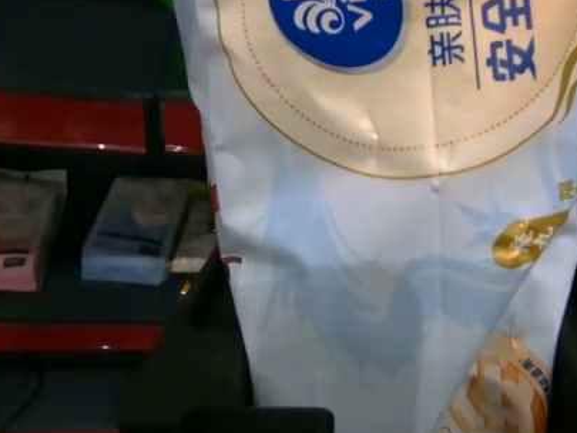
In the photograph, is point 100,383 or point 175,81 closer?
point 175,81

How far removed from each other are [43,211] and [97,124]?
41.7 centimetres

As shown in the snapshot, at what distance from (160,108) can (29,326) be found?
1.537 ft

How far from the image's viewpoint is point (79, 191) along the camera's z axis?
79.9 cm

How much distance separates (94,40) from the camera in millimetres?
424

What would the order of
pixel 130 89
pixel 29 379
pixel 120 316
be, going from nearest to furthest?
pixel 130 89 < pixel 120 316 < pixel 29 379

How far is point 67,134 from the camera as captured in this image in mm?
389

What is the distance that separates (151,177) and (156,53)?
41.5cm

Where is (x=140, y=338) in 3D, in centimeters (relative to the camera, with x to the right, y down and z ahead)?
(-21.1, 17.6, 71.1)

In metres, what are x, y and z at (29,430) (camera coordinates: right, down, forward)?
(-0.485, 0.405, 0.961)

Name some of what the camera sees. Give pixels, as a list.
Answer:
- white pouch (406, 194)

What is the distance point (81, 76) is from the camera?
1.276 ft

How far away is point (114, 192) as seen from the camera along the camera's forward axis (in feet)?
2.512

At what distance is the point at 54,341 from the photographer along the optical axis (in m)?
0.712

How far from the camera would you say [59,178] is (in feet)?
2.570

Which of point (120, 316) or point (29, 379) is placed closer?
point (120, 316)

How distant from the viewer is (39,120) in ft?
1.261

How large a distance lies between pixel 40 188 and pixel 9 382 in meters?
0.460
